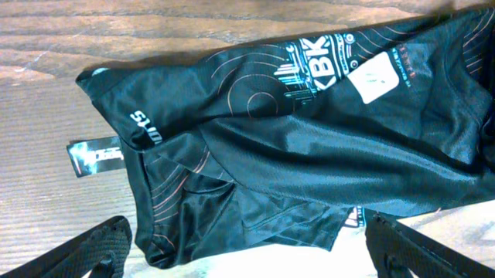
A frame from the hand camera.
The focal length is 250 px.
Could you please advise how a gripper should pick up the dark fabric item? Pinch a raised fold gently and lift slowly so the fabric doesn't snag or slip.
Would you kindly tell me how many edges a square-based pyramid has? Eight edges
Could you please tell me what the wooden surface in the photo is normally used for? Supporting things placed on it
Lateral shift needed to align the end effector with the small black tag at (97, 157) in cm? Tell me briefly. Something like 13.3 cm to the left.
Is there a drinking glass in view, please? No, there isn't.
